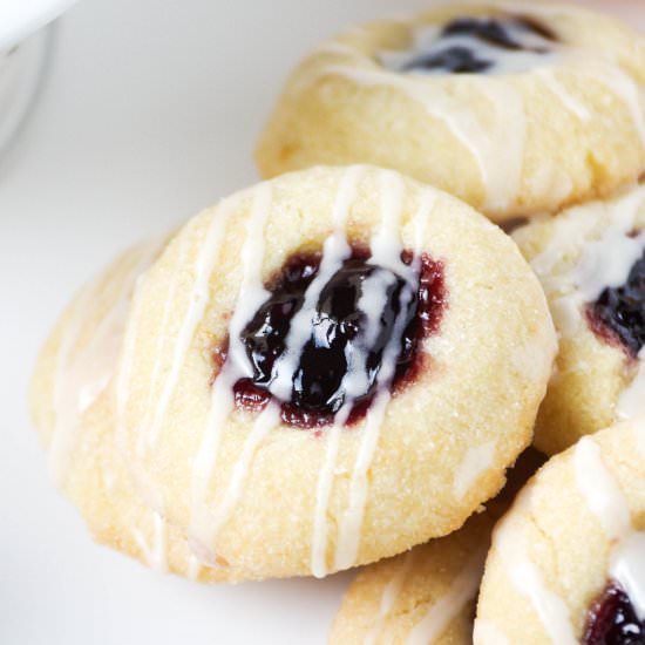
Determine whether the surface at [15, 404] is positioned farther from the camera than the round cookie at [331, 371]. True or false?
true
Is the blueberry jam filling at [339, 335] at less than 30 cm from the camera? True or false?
true
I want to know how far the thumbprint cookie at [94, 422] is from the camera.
21.1 cm
